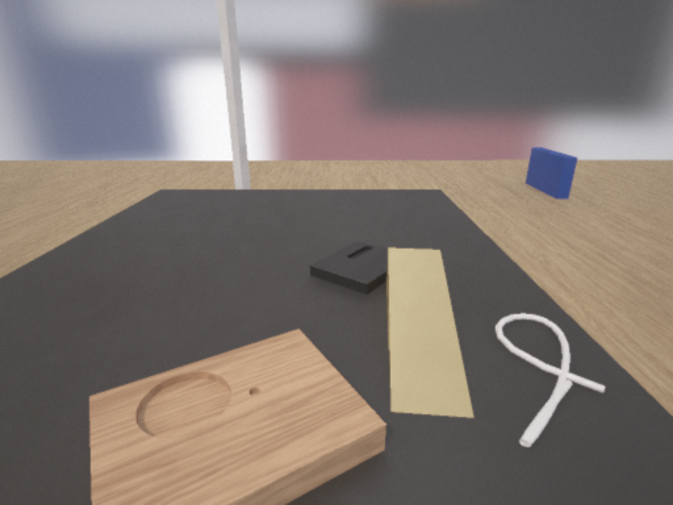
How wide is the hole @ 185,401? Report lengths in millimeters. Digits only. 52
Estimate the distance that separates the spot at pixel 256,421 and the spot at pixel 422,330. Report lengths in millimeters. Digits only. 144
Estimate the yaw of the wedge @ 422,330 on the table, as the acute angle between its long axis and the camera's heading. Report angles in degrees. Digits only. 6
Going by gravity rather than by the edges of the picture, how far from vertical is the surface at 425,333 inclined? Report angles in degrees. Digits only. 76
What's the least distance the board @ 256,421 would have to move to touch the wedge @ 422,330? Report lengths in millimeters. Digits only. 21
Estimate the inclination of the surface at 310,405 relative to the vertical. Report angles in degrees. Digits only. 90
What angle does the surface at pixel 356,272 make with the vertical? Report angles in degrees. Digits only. 88
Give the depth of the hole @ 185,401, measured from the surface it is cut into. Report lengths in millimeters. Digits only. 6
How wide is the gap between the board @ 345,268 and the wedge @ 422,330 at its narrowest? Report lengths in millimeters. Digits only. 5
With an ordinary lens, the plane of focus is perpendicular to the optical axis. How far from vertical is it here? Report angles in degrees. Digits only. 22
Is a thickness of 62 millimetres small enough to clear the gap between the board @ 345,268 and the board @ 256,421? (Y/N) Y
